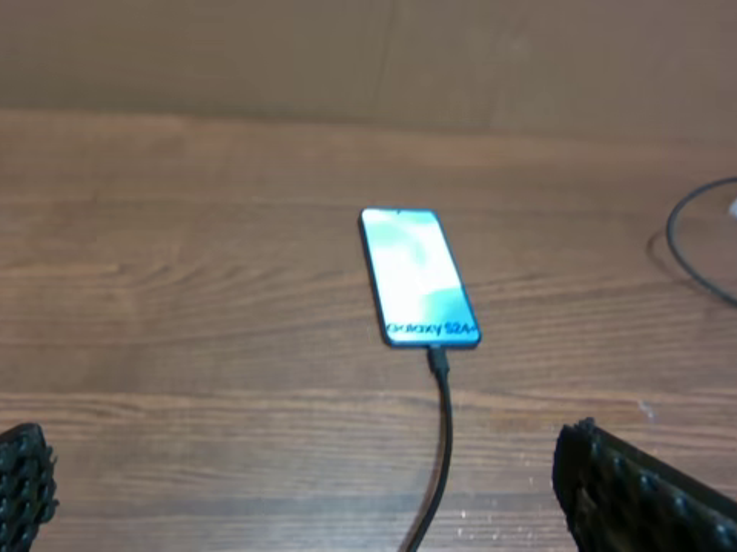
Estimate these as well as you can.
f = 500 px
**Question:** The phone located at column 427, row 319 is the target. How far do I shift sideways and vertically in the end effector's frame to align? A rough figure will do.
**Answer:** right 103 mm / down 128 mm

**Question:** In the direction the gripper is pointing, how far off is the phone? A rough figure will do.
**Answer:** 263 mm

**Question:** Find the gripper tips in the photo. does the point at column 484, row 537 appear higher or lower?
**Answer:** lower

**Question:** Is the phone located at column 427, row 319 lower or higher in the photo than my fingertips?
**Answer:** higher

